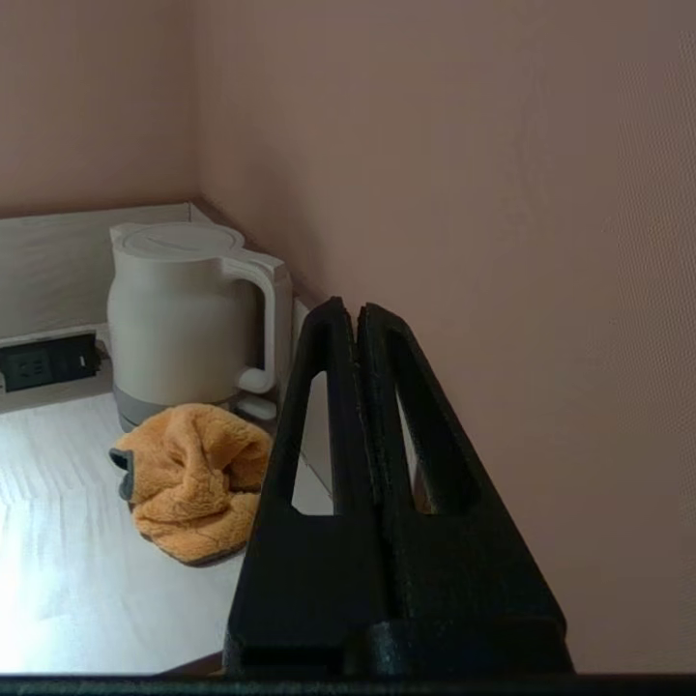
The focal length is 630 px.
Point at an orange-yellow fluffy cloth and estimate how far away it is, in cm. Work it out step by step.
Location: (190, 479)
Edge pixels: (178, 405), (226, 556)
Apparent size = √((226 − 178)² + (556 − 405)²) = 158 px
Real size ≈ 12.7 cm
Depth = focal length × real size ÷ apparent size = 630 × 12.7 ÷ 158 = 50.6 cm
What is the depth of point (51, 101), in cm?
69.8
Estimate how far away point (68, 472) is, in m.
0.562
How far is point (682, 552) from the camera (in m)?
0.268
